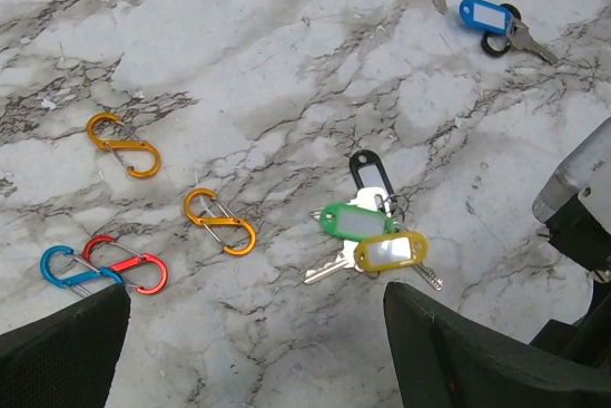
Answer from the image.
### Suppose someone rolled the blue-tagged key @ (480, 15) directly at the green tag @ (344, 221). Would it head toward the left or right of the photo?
left

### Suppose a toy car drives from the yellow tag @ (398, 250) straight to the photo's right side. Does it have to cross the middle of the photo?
no

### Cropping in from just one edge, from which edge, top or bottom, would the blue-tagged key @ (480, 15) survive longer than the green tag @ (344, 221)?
bottom

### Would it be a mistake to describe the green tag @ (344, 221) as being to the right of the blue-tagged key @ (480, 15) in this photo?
yes

